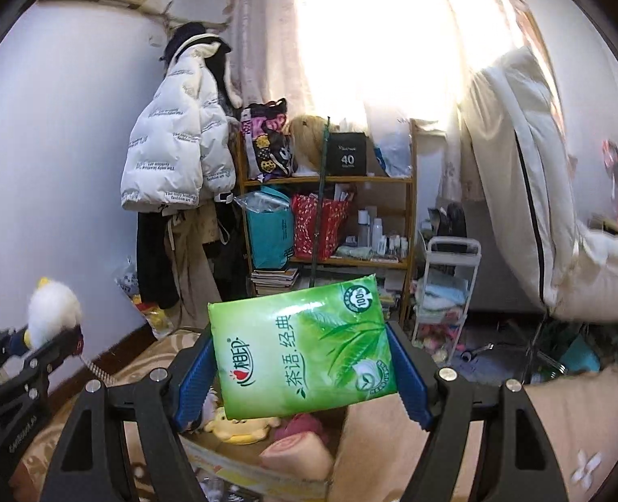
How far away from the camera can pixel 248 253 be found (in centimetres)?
106.2

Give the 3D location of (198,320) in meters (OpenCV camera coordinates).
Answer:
(-0.544, 0.344, 1.114)

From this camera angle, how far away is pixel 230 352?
0.09 metres

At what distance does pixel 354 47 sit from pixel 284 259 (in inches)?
40.54

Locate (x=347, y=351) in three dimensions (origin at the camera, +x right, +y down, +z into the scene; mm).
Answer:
(15, 39, 91)

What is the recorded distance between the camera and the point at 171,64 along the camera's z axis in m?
0.72

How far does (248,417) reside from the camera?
0.267ft

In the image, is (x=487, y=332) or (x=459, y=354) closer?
(x=459, y=354)

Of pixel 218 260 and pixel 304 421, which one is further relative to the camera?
pixel 218 260

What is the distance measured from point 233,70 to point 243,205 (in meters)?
0.74

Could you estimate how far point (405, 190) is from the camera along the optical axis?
1065 millimetres

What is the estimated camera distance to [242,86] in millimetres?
1011

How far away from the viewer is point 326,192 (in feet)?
3.03

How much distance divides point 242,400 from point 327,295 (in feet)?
0.18

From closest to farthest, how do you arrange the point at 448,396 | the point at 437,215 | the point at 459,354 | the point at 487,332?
the point at 448,396
the point at 437,215
the point at 459,354
the point at 487,332

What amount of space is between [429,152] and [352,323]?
1.14m

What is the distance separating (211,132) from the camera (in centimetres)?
80.8

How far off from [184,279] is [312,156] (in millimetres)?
775

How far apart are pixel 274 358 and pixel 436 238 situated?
0.75 metres

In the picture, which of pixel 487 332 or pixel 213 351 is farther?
pixel 487 332

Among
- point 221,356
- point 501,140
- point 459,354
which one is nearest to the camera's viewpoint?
point 221,356

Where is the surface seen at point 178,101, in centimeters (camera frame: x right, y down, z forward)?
(-46.0, -54.0, 68.0)

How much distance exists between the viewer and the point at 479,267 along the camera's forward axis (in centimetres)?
105.7
